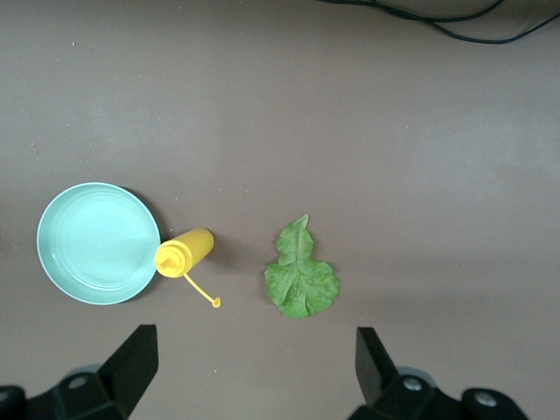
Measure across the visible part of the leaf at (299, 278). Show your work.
Actual span ≈ 13.9 cm
Edge pixels: (280, 238), (315, 312)
Span in the image = √((315 - 280)² + (312 - 238)²) = 82 px
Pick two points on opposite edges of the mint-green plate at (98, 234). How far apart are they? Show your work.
Actual span ≈ 19.6 cm
Edge pixels: (87, 302), (107, 184)
Span in the image = √((107 - 87)² + (302 - 184)²) = 120 px
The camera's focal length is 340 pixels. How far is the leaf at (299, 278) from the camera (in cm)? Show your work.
Distance from the camera = focal length · actual span / span in the image = 340 · 13.9 / 82 = 57.6 cm
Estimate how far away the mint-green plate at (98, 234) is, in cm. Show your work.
Distance from the camera = focal length · actual span / span in the image = 340 · 19.6 / 120 = 55.5 cm
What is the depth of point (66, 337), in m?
0.579
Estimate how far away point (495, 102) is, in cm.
53.4
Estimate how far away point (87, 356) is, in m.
0.582
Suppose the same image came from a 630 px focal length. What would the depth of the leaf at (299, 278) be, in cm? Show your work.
Distance from the camera = focal length · actual span / span in the image = 630 · 13.9 / 82 = 106.8 cm
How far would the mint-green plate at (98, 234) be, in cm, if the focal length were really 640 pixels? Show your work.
Distance from the camera = focal length · actual span / span in the image = 640 · 19.6 / 120 = 104.5 cm
